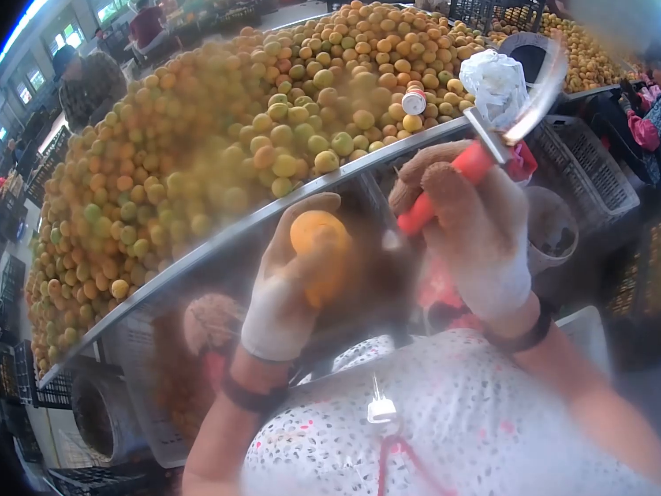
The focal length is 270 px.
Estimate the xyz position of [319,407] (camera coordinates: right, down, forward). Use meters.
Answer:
(-0.014, 0.143, 0.216)

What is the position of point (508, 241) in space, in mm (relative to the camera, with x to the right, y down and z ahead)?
(106, -4, 138)

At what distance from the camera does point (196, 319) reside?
457 mm

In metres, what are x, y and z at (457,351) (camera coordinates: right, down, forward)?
(0.116, 0.099, 0.222)

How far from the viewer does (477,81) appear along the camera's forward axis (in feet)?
1.61

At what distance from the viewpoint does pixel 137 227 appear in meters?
0.56

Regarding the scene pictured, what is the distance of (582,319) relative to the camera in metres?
0.46

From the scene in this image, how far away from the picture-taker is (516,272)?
14.2 cm

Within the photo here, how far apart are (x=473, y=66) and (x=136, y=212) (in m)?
0.92

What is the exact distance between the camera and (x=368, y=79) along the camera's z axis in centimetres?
60.7

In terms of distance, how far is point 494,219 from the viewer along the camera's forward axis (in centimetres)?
13.7

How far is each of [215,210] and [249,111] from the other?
12.02 inches

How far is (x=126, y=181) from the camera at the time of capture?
21.61 inches

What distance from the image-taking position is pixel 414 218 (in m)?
0.19
